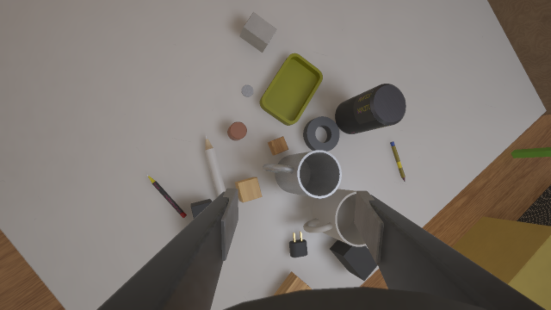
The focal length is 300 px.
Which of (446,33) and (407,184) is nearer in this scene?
(407,184)

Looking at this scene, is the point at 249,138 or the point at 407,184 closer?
the point at 249,138

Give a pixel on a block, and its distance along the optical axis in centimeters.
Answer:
(248, 189), 48.6 centimeters

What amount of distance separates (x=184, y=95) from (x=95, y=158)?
6.57 inches

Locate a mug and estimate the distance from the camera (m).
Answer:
[312,173], 0.539 m

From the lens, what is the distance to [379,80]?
0.607 meters

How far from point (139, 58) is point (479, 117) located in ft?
2.300

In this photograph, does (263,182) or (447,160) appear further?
(447,160)

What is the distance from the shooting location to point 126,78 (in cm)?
47.6

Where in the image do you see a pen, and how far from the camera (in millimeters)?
(167,197), 476 millimeters

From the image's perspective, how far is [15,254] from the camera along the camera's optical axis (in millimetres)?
1082

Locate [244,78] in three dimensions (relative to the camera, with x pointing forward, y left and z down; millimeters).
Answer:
(529, 55, -133)

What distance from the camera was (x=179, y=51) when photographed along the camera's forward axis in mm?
501

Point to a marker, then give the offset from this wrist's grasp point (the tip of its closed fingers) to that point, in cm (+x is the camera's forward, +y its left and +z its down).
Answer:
(213,167), offset (32.9, 11.1, -0.7)

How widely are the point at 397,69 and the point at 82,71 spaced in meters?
0.569

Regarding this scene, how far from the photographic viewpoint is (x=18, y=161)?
16.94 inches

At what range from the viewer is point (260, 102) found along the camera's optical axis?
0.528 m

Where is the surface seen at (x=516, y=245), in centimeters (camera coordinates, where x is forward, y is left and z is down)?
(138.3, -110.5, 41.6)

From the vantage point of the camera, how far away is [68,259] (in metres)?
0.440

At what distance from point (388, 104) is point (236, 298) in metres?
0.399

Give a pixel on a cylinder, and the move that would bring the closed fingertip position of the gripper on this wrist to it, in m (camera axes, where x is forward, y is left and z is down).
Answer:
(237,131), offset (0.328, 0.073, -0.065)

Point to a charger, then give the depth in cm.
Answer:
[298, 247], 51.8 cm

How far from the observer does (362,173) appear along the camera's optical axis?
584 mm
